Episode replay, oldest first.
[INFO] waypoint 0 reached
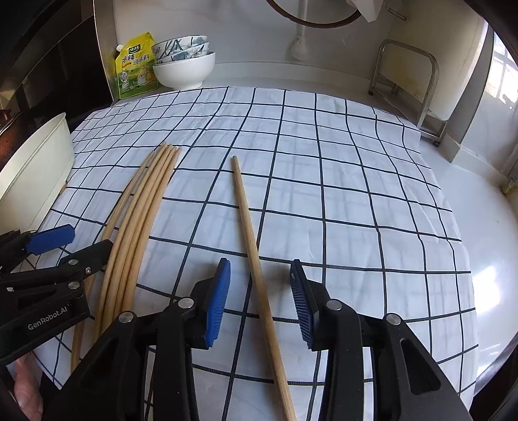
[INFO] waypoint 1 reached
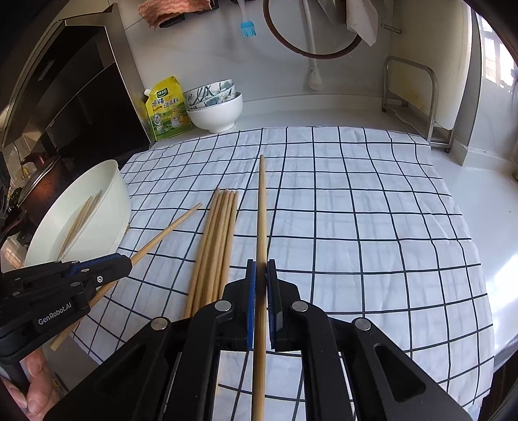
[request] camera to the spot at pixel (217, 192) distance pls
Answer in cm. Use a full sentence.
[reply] The camera sees the spot at pixel (217, 192) at a depth of 27.7 cm.
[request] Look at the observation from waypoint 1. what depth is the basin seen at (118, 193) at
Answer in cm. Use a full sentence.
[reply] The basin seen at (118, 193) is at a depth of 23.8 cm.
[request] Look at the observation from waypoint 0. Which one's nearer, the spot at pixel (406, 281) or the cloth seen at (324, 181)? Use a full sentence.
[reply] Checking the spot at pixel (406, 281) against the cloth seen at (324, 181), the one with less depth is the spot at pixel (406, 281).
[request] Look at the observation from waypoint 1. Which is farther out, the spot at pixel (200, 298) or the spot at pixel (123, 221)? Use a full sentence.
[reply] Of the spot at pixel (200, 298) and the spot at pixel (123, 221), the more remote from the camera is the spot at pixel (123, 221).
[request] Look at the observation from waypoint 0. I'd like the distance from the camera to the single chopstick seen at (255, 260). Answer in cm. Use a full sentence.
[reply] The camera sees the single chopstick seen at (255, 260) at a depth of 12.7 cm.
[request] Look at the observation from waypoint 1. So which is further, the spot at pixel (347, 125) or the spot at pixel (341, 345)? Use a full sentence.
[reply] For the spot at pixel (347, 125) versus the spot at pixel (341, 345), the deeper object is the spot at pixel (347, 125).
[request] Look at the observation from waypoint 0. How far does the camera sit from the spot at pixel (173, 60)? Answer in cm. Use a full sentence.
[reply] The spot at pixel (173, 60) lies at roughly 27.1 cm from the camera.
